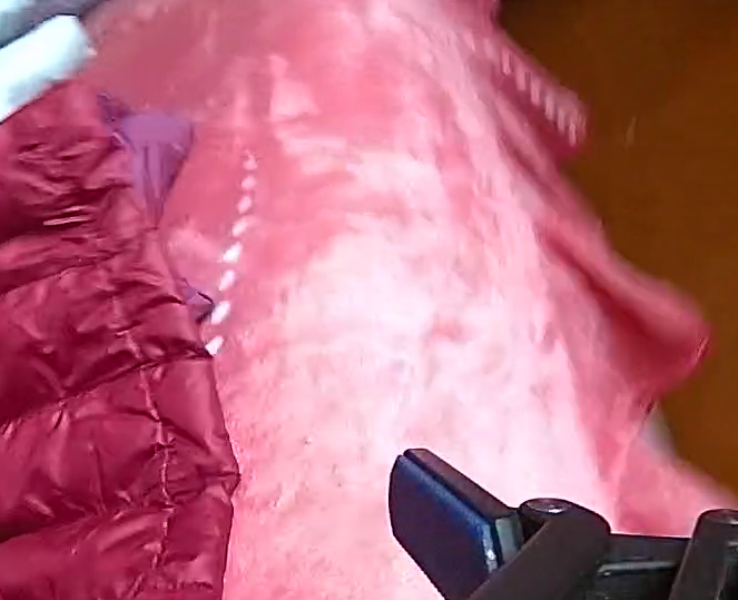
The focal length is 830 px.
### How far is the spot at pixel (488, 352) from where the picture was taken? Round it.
Its depth is about 27 cm.

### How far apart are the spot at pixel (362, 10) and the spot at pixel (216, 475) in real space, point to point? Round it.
Approximately 34 cm.

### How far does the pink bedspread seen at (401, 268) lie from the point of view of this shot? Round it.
The camera is 29 cm from the pink bedspread seen at (401, 268).

